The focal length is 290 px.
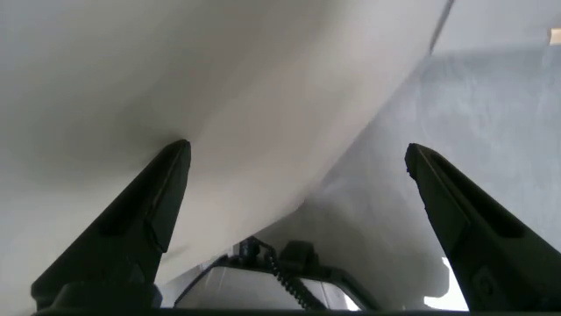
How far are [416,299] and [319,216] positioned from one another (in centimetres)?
27.5

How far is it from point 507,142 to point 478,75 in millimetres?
140

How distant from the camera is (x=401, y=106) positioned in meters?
0.59

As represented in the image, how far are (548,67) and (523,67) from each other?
0.04m

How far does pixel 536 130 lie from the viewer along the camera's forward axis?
0.52m

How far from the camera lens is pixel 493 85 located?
53.9 cm

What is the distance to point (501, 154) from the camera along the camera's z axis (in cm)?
54.3

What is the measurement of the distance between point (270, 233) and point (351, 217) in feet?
0.69

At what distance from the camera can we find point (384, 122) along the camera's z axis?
1.987 feet

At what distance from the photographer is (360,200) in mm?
630

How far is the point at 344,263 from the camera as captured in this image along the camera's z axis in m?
0.67

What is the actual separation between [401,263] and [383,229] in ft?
0.28

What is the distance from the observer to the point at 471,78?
1.806 ft

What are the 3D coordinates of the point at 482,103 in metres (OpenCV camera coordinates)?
(0.391, -0.104, 0.546)

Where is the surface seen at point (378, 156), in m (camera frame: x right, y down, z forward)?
(0.211, -0.001, 0.610)

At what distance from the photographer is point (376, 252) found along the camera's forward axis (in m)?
0.64

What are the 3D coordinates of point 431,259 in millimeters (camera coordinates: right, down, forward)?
(325, 218, 607)

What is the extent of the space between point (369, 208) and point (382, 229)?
5.5cm
